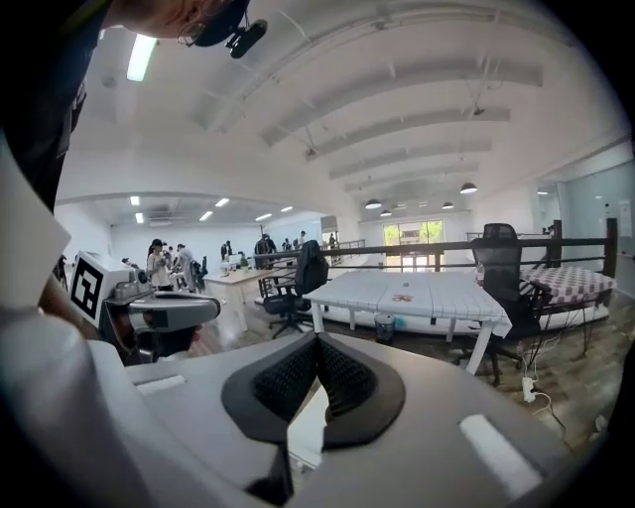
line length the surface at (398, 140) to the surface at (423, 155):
1.03m
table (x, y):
(418, 291)
